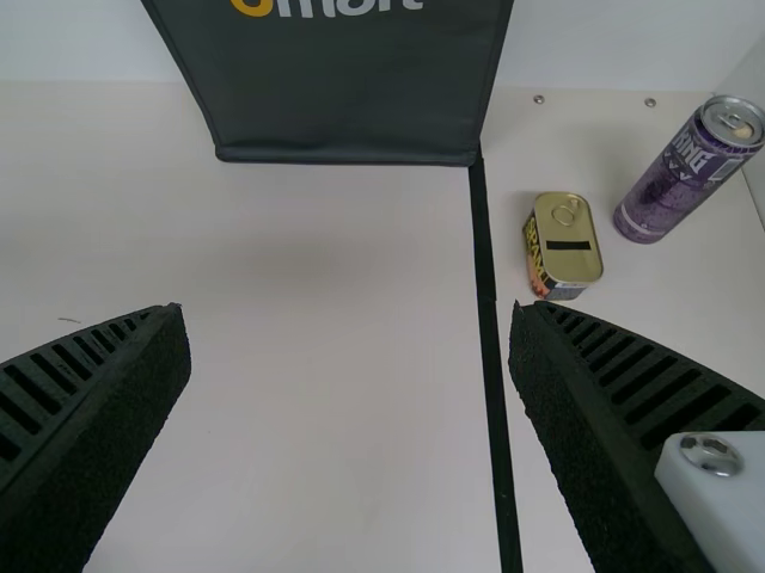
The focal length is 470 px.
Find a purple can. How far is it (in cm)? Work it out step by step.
Location: (690, 174)
Endpoints: (667, 145), (712, 194)
Size in the image = √((712 − 667)² + (194 − 145)²) = 67 px
Actual size ≈ 5.9 cm
Distance from the camera = focal length × actual size ÷ size in the image = 470 × 5.9 ÷ 67 = 41.4 cm
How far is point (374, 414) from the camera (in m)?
0.422
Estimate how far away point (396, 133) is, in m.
0.504
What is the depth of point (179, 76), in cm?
58.3
